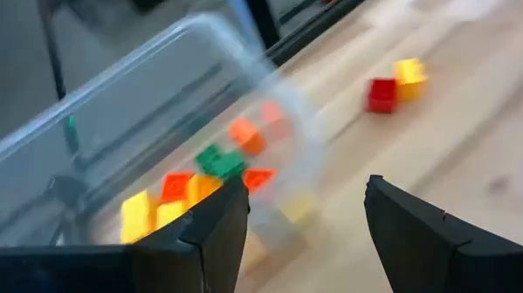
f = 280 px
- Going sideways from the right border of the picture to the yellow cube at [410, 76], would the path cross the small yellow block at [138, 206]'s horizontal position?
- No.
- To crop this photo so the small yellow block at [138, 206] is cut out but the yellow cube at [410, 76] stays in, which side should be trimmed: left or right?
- Left.
